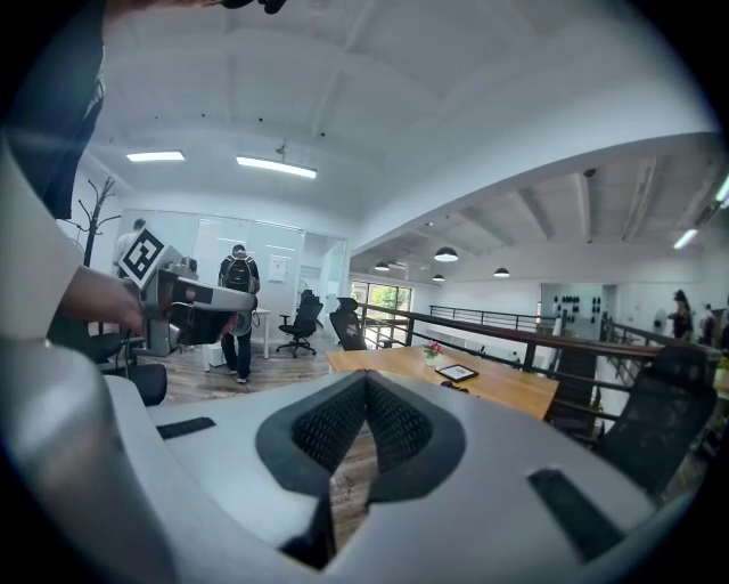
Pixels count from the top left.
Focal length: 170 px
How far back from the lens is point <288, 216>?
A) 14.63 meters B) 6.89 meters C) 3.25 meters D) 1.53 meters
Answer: C
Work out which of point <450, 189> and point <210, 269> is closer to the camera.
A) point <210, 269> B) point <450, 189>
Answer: B
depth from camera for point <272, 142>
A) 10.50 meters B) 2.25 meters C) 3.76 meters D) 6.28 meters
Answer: B
